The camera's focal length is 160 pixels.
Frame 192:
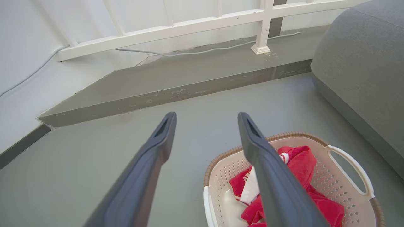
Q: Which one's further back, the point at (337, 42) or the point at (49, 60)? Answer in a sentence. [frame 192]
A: Comparing the point at (337, 42) with the point at (49, 60), the object at greater depth is the point at (49, 60).
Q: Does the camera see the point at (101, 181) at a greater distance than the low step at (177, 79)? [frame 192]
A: no
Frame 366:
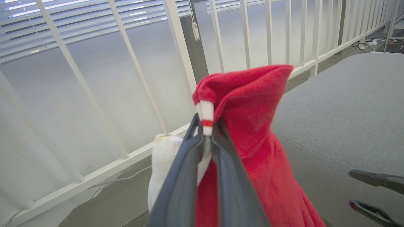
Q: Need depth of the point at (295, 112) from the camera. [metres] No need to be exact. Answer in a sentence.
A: Relative to the camera, the point at (295, 112) sits at a depth of 0.55 meters.
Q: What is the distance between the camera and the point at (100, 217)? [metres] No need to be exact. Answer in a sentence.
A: Seen from the camera, the point at (100, 217) lies at a depth of 0.65 meters.
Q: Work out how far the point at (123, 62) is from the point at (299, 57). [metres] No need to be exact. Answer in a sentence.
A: Measured in 3D, the distance from the point at (123, 62) to the point at (299, 57) is 1.34 meters.
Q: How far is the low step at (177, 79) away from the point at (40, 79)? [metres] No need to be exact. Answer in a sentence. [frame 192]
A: Taking depth into account, the low step at (177, 79) and the point at (40, 79) are 0.52 meters apart.
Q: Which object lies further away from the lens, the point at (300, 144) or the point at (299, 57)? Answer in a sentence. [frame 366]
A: Ranking the point at (300, 144) and the point at (299, 57) by depth, the farther comes out as the point at (299, 57).
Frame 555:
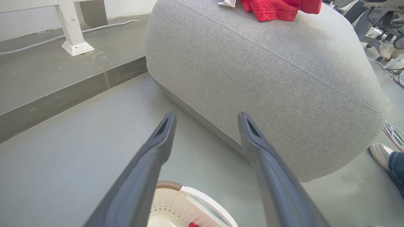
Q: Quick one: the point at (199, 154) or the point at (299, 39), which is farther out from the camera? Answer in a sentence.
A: Out of the point at (299, 39) and the point at (199, 154), the one further from the camera is the point at (199, 154).
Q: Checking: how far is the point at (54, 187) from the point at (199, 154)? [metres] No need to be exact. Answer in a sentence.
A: The point at (54, 187) and the point at (199, 154) are 0.34 meters apart.
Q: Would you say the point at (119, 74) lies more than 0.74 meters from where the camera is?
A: no
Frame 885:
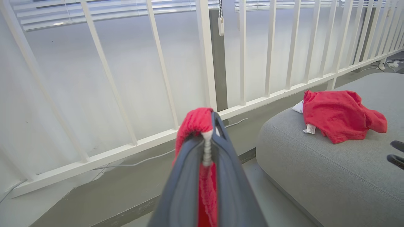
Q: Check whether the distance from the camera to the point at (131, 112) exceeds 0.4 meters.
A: yes
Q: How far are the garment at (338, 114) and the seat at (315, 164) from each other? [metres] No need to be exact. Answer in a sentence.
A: The 3D distance between the garment at (338, 114) and the seat at (315, 164) comes to 0.16 meters.
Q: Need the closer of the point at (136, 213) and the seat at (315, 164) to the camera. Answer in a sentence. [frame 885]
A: Of the point at (136, 213) and the seat at (315, 164), nearest the camera position is the seat at (315, 164).
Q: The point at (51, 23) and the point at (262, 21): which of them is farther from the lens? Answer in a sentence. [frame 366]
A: Seen from the camera, of the point at (51, 23) and the point at (262, 21) the further one is the point at (262, 21).
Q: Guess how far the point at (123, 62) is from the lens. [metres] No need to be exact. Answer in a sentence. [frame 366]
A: From the look of it, the point at (123, 62) is 0.78 meters from the camera.
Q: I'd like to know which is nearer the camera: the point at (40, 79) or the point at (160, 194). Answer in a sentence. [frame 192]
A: Looking at the point at (40, 79) and the point at (160, 194), the camera sits closer to the point at (160, 194).
